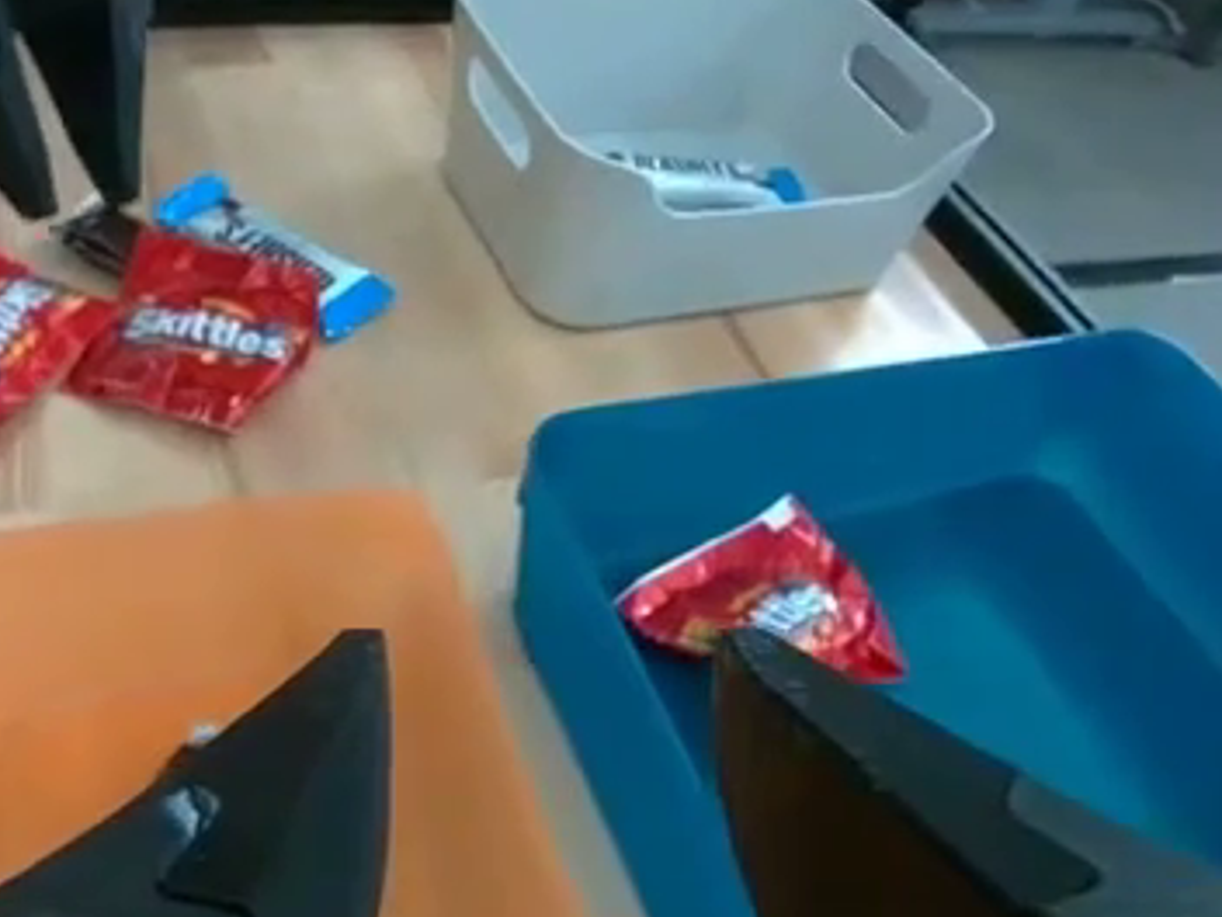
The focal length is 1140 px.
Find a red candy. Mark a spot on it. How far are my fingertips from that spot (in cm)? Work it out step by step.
Where the fingertips would meet: pixel (587, 690), depth ≈ 10.9 cm
Red candy: pixel (206, 349), depth ≈ 38.3 cm
Forward = object depth - fingertip depth = 38.3 - 10.9 = 27.4 cm
Right of the fingertips ≈ -10.2 cm
Down from the fingertips ≈ -6.9 cm
Total distance = sqrt(forward^2 + right^2 + down^2) = sqrt(27.4^2 + (-10.2)^2 + (-6.9)^2) = 30.0 cm
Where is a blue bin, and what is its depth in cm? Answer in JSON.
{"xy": [1168, 637], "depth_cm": 38.9}
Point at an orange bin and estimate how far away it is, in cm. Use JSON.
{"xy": [88, 637], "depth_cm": 29.2}
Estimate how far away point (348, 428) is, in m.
0.389
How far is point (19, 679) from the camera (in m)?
0.291
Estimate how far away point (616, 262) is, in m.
0.414
